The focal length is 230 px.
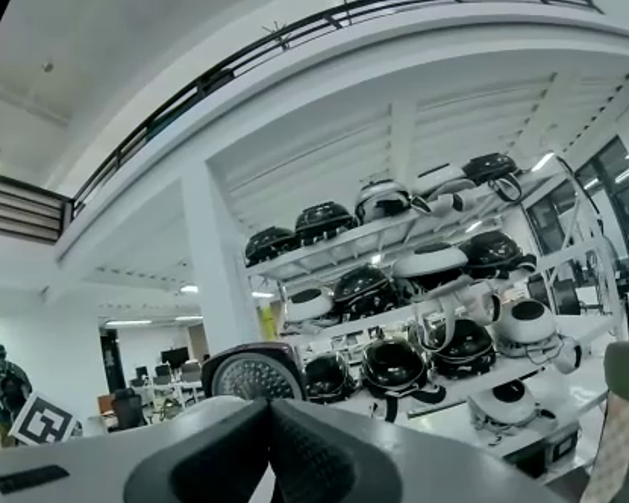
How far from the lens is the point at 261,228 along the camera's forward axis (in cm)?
315.3

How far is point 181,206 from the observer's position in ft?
5.778

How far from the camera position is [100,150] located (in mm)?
2923

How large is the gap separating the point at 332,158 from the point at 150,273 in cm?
327.6

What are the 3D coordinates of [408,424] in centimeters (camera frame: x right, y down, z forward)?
(69.9, 114.4, 128.3)

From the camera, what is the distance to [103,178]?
2.160m

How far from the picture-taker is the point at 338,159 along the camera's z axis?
2316mm

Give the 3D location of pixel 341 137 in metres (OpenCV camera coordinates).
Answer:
(0.263, -1.026, 2.027)

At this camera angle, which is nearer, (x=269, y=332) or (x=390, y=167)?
(x=269, y=332)

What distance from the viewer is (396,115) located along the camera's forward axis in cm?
187.2

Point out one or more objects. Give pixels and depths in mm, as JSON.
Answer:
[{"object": "lid", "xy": [252, 373], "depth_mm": 475}]

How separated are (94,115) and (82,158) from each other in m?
0.976

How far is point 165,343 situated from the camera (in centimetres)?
494.3

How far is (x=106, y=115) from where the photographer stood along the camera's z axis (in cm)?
251.4

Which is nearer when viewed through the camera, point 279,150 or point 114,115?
point 279,150

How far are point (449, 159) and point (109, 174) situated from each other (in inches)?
168.32

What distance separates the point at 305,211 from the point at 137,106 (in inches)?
144.36

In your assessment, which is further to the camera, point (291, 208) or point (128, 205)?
point (291, 208)
